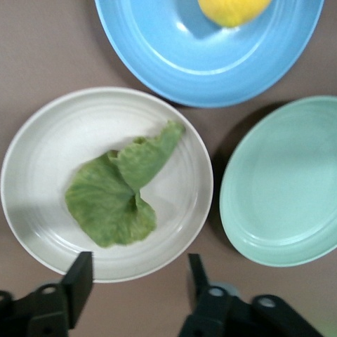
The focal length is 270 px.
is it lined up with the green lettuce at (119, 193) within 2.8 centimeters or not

no

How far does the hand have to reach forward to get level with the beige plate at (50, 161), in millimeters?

94 millimeters

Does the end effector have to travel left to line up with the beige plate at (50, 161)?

yes

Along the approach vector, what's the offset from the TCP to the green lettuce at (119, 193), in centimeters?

10.6 centimeters

